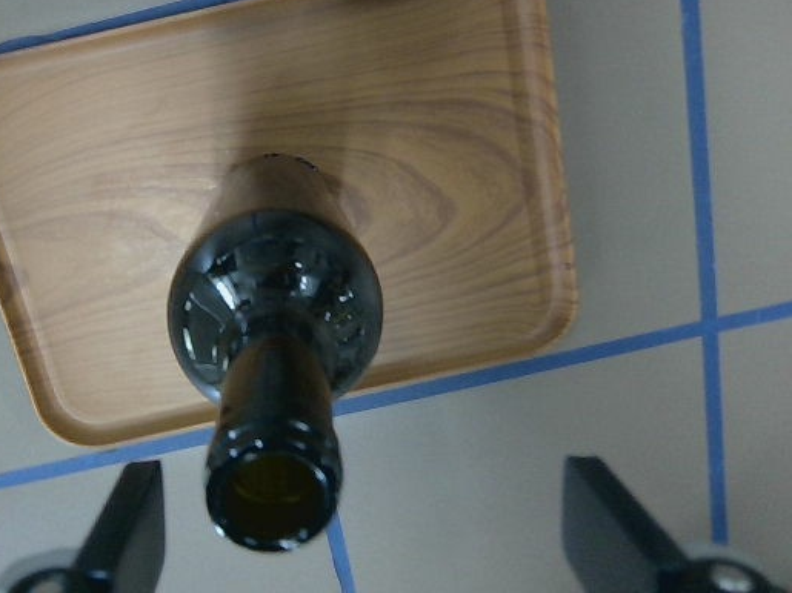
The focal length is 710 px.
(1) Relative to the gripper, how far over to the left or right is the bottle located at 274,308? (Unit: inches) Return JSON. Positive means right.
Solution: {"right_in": -0.8}
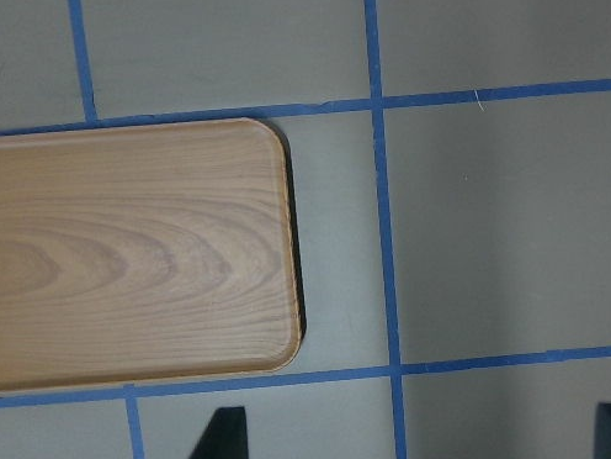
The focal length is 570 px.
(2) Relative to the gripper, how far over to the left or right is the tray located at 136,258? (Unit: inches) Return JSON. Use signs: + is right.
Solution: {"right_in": -8.8}
